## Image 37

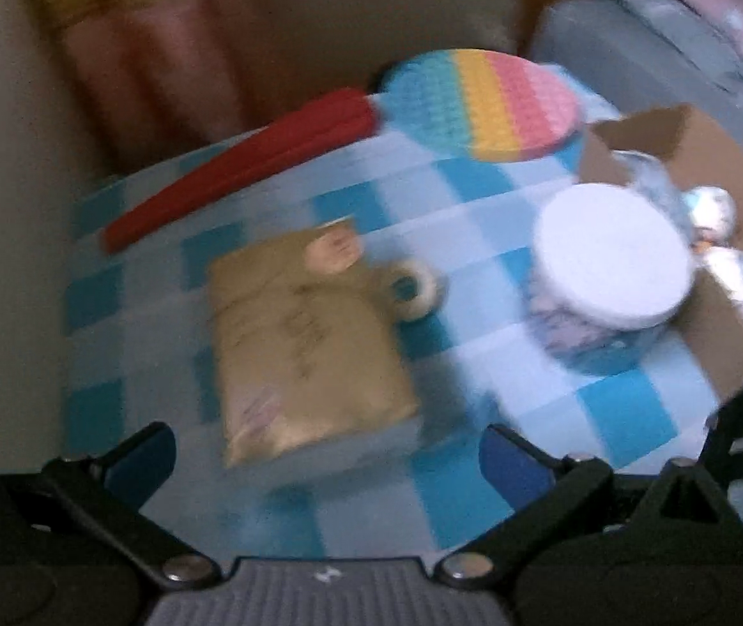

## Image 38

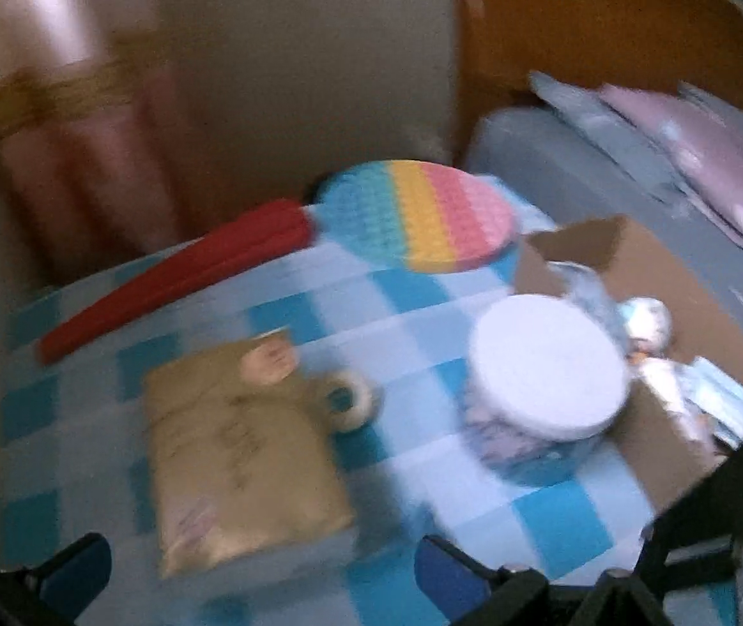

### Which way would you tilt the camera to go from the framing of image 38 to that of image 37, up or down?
down

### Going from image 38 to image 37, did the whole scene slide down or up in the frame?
up

